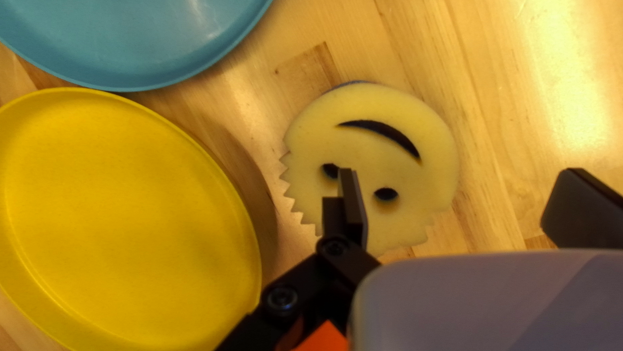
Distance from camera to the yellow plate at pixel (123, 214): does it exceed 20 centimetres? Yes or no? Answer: Yes
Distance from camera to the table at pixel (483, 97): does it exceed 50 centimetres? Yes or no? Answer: No
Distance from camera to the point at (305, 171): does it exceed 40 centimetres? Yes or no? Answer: No
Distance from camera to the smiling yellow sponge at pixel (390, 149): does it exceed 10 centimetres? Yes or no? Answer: Yes
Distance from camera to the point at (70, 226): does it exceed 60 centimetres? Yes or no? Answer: No
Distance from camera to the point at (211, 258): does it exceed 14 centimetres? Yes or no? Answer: Yes
